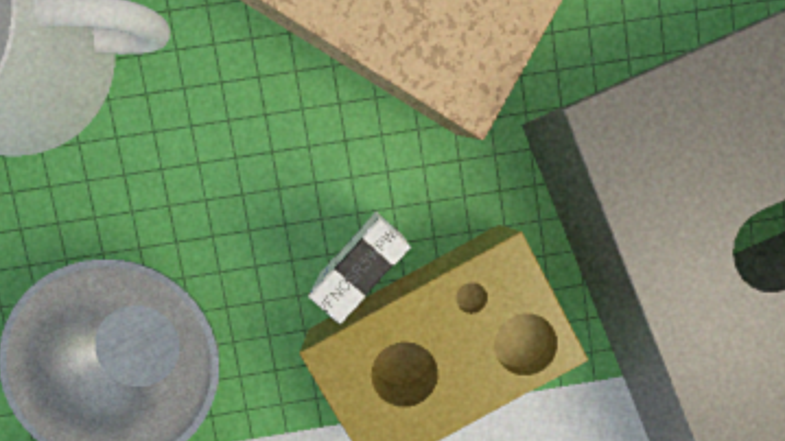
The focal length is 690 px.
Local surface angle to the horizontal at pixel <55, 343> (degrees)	50
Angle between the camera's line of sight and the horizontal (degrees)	86
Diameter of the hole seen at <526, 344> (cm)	2.4
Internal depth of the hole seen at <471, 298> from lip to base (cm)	1.0
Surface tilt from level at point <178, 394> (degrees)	46
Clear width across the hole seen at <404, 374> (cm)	2.6
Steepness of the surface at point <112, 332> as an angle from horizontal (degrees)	1
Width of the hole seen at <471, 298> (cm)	1.2
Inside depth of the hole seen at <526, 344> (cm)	1.4
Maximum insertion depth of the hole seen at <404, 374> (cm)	3.1
